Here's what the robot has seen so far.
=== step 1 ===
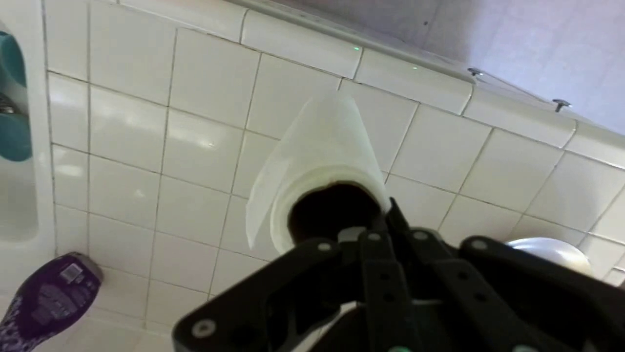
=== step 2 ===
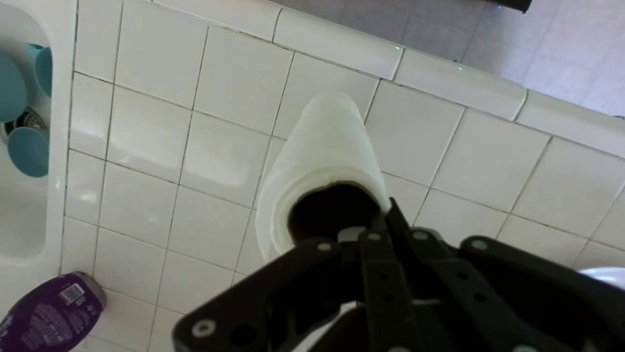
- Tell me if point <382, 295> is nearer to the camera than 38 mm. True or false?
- false
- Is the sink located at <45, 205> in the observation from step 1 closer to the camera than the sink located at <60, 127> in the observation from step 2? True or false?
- false
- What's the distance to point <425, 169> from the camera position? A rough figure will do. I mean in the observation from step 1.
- 531 mm
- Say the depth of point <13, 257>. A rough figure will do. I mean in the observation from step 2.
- 614 mm
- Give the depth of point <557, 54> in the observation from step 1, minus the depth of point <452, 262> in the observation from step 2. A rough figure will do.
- 1222 mm
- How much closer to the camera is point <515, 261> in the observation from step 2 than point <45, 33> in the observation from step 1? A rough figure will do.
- 361 mm
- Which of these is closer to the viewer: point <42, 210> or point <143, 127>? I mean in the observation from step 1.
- point <143, 127>
